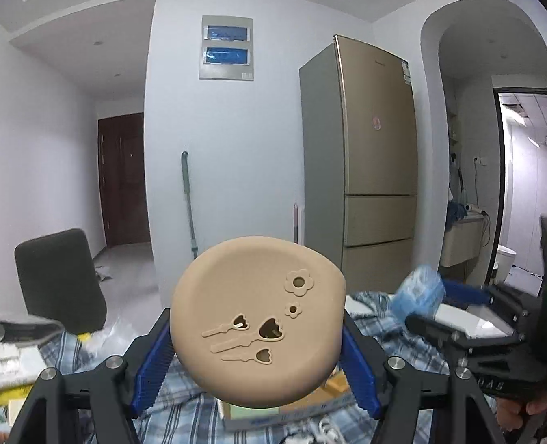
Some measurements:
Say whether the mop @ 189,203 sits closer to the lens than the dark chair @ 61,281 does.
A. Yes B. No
B
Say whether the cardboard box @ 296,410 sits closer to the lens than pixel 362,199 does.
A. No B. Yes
B
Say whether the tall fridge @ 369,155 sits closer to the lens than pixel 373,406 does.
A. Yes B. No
B
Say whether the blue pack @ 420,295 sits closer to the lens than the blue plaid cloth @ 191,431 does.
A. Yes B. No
A
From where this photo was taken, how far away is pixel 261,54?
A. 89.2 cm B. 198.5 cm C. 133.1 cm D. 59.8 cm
C
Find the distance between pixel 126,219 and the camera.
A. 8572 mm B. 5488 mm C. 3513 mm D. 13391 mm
C
